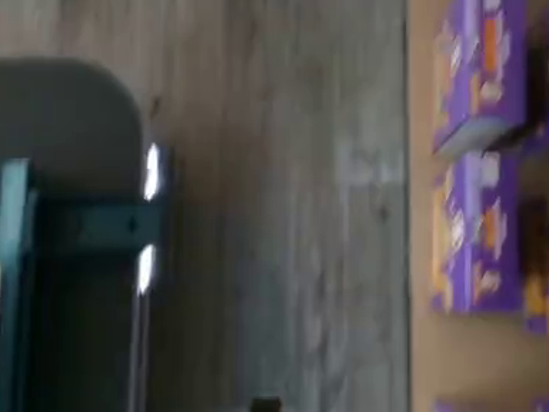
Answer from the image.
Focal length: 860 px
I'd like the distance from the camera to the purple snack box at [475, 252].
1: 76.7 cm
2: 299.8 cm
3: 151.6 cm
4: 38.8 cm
1: 76.7 cm
